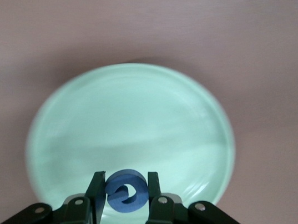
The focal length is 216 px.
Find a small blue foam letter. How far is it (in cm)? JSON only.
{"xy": [126, 192], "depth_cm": 14.6}
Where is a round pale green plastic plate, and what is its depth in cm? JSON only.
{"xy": [128, 121], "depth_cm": 22.1}
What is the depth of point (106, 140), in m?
0.226
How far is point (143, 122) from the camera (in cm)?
22.2
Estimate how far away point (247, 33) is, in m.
0.204
